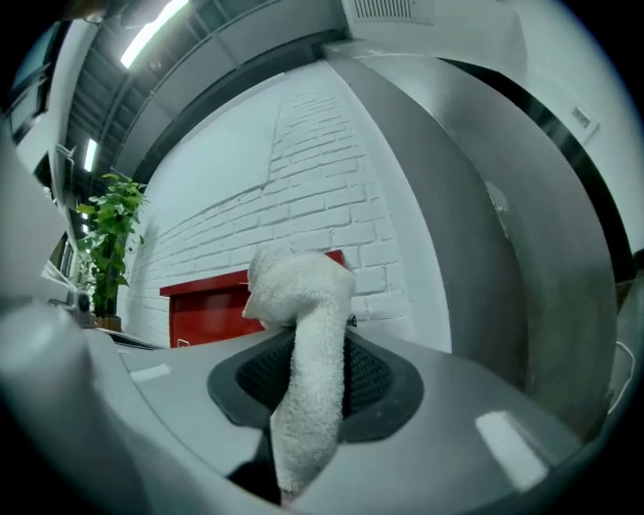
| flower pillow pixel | Not in view |
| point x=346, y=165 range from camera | 47 centimeters |
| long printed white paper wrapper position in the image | Not in view |
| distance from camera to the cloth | 9 centimeters |
